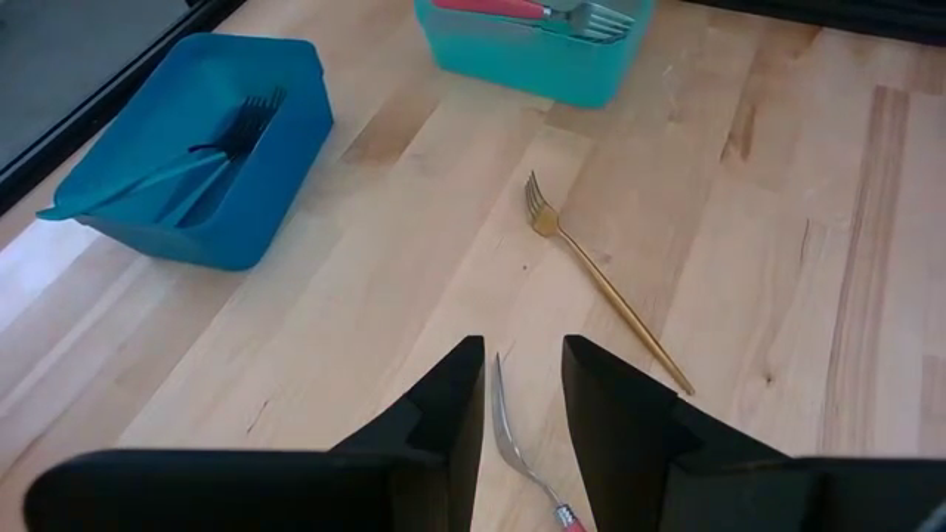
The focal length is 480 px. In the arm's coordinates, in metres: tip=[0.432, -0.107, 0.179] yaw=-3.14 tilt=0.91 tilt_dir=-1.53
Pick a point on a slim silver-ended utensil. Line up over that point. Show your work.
Slim silver-ended utensil: at (507, 439)
Going straight down, the gripper lands at: (514, 480)
Gap right in the image ~ -0.003 m
Gap up in the image ~ 0.021 m
Image right, in the arm's axes = (cos(yaw), sin(yaw)) = (cos(-3.14), sin(-3.14)) = (-1.000, -0.002)
Image up, in the arm's axes = (-sin(yaw), cos(yaw)) = (0.002, -1.000)
Move = gap right * image right + gap up * image up = -0.003 * (-1.000, -0.002) + 0.021 * (0.002, -1.000) = (0.003, -0.021) m
Target = tip + move = (0.432, -0.107) + (0.003, -0.021) = (0.435, -0.128) m
Length of the move = sqrt(0.003**2 + (-0.021)**2) = 0.021 m
Lined up to begin with (within 0.02 m)? 0.021 >= 0.02, so no
